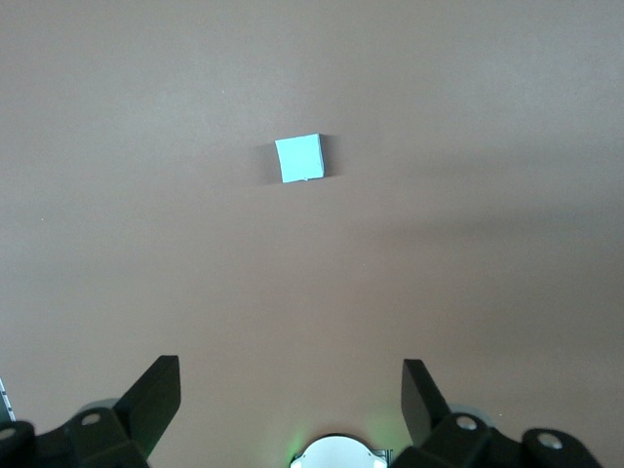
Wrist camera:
Measured along the approach axis, the fingertips are short of the blue block by 396 mm.
To bring the jaws onto the blue block vertically in the wrist view, the gripper should travel 150 mm up.
